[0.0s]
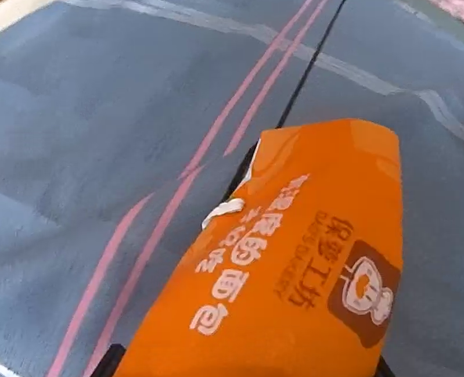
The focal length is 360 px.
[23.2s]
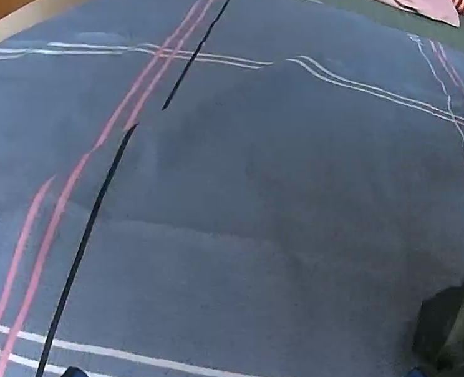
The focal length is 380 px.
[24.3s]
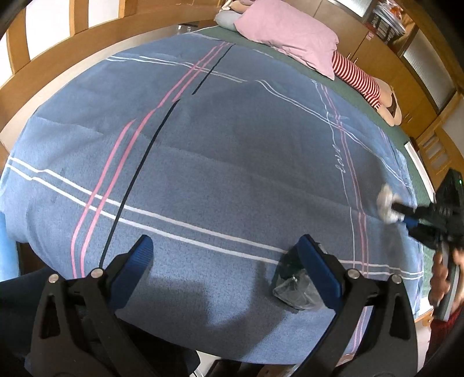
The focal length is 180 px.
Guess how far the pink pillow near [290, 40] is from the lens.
510 mm

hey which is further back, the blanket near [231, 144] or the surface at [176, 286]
the blanket near [231, 144]

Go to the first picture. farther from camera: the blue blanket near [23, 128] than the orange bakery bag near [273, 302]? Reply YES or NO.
YES

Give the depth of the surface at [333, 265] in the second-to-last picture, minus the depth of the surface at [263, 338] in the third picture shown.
86 mm

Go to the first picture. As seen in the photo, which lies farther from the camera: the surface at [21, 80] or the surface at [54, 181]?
the surface at [21, 80]

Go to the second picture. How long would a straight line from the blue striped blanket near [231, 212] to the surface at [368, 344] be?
109 mm

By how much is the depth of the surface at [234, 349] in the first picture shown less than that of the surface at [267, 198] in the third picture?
117 mm

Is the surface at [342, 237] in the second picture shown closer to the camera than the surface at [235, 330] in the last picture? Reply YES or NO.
NO

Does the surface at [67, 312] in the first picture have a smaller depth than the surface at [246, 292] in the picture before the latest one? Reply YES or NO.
YES

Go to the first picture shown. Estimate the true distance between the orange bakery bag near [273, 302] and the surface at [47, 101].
200 mm

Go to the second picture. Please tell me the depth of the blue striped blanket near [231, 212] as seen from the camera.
227 mm

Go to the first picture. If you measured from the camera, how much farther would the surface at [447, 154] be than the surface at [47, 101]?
40 mm

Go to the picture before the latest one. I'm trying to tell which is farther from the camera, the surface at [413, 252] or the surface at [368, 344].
the surface at [413, 252]

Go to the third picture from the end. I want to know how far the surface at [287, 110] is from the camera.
233 mm

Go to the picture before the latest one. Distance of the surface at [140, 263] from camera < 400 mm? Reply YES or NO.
YES

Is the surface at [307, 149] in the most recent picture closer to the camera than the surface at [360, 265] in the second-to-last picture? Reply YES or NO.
NO

